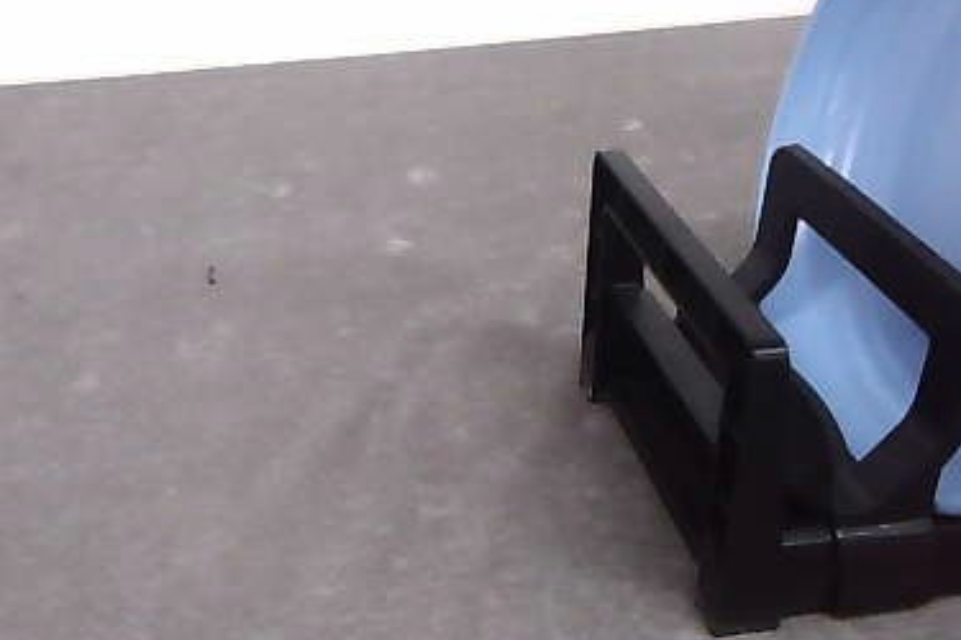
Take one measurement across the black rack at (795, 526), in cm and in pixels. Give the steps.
Real span ≈ 11.7 cm
Edge pixels: (826, 167), (887, 608)
Span in the image = √((887 - 826)² + (608 - 167)²) = 445 px
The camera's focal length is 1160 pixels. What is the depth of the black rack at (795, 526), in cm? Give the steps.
Depth = focal length · real span / span in the image = 1160 · 11.7 / 445 = 30.5 cm
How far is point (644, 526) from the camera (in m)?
0.317
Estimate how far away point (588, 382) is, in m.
0.372
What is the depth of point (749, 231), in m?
0.463
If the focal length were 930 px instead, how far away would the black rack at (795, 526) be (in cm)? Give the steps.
Depth = focal length · real span / span in the image = 930 · 11.7 / 445 = 24.5 cm
